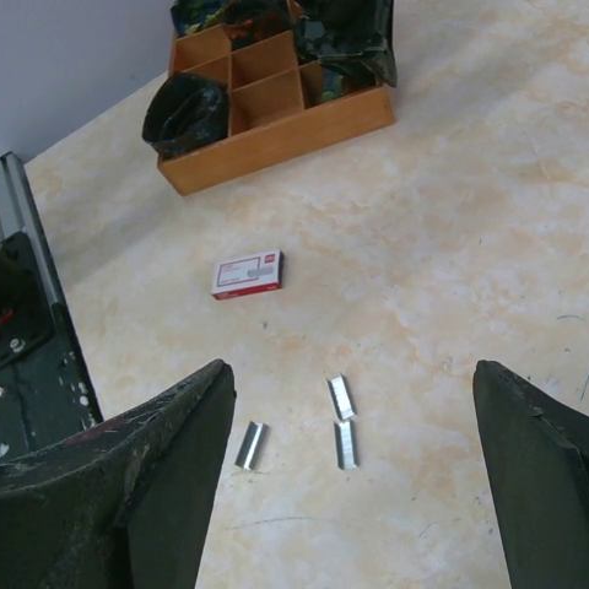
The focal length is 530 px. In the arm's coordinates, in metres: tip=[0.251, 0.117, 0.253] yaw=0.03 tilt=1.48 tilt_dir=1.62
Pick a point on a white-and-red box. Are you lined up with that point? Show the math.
White-and-red box: at (249, 275)
Spot straight below the gripper: (456, 537)
Gap right in the image ≈ -0.170 m
Gap up in the image ≈ 0.236 m
Image right, in the arm's axes = (cos(yaw), sin(yaw)) = (cos(0.03), sin(0.03)) = (1.000, 0.030)
Image up, in the arm's axes = (-sin(yaw), cos(yaw)) = (-0.030, 1.000)
Move = gap right × image right + gap up × image up = -0.170 × (1.000, 0.030) + 0.236 × (-0.030, 1.000) = (-0.177, 0.231) m
Goal = tip + move = (0.251, 0.117) + (-0.177, 0.231) = (0.074, 0.348) m
Distance to move = √((-0.177)² + 0.231²) = 0.291 m
Lined up (within 0.02 m)? 0.291 ≥ 0.02, so no
